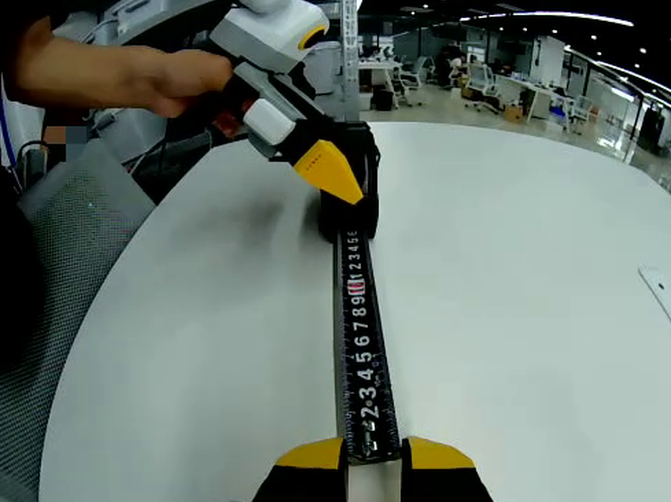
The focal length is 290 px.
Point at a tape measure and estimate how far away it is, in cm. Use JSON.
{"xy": [365, 401], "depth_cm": 12.2}
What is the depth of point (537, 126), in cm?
326.4
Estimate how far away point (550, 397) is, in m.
0.142
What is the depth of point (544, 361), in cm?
15.9
